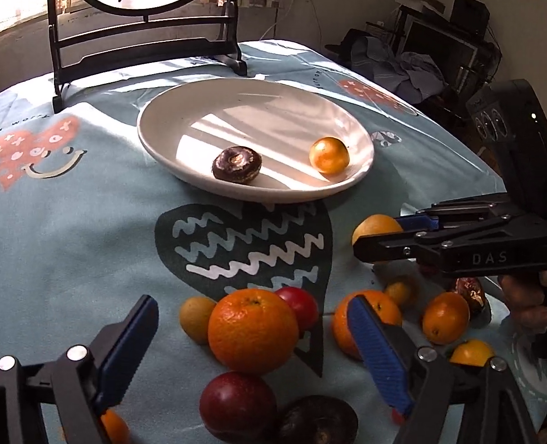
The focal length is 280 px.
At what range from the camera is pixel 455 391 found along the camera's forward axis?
5.9cm

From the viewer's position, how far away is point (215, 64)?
49.5 cm

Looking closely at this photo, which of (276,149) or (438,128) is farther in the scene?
(438,128)

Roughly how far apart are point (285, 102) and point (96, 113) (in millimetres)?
271

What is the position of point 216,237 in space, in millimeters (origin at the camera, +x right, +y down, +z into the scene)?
(-43, 11, 206)

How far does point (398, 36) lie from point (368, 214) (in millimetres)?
1615

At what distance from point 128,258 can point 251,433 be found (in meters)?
0.143

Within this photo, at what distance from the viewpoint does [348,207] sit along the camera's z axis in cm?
25.4

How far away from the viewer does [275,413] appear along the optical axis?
0.373ft

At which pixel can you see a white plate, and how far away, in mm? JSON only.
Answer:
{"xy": [161, 135], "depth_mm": 261}

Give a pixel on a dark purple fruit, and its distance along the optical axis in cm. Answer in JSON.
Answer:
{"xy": [237, 165], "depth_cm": 22.4}

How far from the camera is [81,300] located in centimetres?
14.7

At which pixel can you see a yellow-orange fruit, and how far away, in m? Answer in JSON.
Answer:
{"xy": [376, 227], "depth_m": 0.188}

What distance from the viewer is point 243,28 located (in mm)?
972

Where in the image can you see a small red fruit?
[299,305]

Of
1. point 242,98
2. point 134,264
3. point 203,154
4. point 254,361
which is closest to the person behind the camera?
point 254,361

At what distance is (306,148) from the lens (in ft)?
0.996

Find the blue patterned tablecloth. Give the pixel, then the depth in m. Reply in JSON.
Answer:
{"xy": [26, 243], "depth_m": 0.158}

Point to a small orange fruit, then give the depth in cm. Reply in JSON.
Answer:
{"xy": [328, 156], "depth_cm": 25.4}

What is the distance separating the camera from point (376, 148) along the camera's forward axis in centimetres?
34.0

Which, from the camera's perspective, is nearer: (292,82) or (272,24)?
(292,82)

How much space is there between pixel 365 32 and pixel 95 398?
4.963 feet

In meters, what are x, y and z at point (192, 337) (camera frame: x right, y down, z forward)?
(-0.045, 0.066, 0.143)
